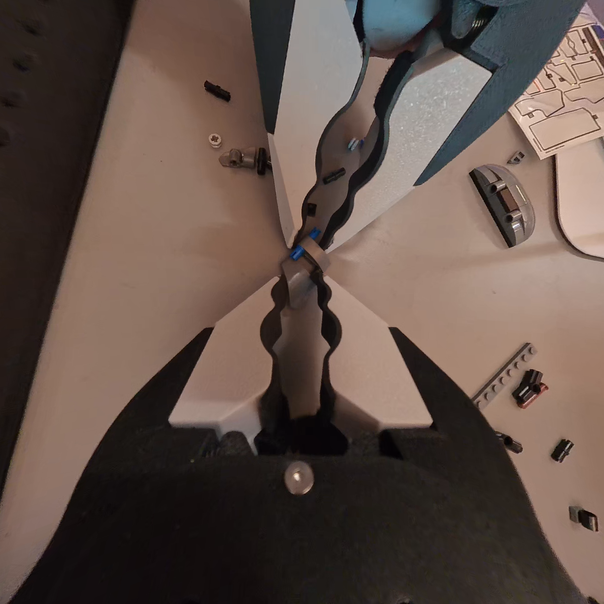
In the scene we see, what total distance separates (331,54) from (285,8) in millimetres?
17

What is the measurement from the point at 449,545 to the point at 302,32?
0.430 feet

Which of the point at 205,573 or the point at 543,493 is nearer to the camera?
the point at 205,573

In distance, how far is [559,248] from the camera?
19.7cm

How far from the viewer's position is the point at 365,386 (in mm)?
72

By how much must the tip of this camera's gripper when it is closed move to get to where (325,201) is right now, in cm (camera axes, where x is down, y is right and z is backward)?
(-5.3, 1.5, -1.8)

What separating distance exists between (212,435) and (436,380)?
2.47 inches

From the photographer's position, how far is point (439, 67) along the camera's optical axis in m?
0.082

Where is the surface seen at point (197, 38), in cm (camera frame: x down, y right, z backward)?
(-17.7, -7.0, -17.0)

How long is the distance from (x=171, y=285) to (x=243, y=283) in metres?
0.040

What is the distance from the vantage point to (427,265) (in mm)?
176

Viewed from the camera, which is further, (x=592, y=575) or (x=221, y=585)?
(x=592, y=575)

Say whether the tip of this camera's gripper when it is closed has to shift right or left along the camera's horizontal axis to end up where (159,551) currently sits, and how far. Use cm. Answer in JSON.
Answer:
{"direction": "left", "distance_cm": 2.3}

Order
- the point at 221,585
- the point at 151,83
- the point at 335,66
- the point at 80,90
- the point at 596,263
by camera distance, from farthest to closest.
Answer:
the point at 596,263, the point at 151,83, the point at 80,90, the point at 335,66, the point at 221,585

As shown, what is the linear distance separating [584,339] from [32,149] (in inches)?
14.41

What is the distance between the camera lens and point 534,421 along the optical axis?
0.172 metres

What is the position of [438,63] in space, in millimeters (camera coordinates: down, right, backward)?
(-78, 44, -82)

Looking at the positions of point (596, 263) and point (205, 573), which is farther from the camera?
point (596, 263)

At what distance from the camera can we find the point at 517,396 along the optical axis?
0.553ft

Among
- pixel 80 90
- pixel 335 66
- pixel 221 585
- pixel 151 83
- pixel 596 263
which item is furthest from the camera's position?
pixel 596 263

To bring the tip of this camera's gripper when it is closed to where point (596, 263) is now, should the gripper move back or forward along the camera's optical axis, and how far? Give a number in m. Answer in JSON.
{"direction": "forward", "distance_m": 0.049}

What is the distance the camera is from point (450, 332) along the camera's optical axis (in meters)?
0.172

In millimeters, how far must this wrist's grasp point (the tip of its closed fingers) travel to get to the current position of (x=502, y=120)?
217

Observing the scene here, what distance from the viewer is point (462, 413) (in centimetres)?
6.5

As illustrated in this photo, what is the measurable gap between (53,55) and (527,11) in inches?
8.26

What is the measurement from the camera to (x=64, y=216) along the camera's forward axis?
135 mm

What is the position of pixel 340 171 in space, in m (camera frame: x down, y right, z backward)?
(-0.088, 0.026, -0.170)
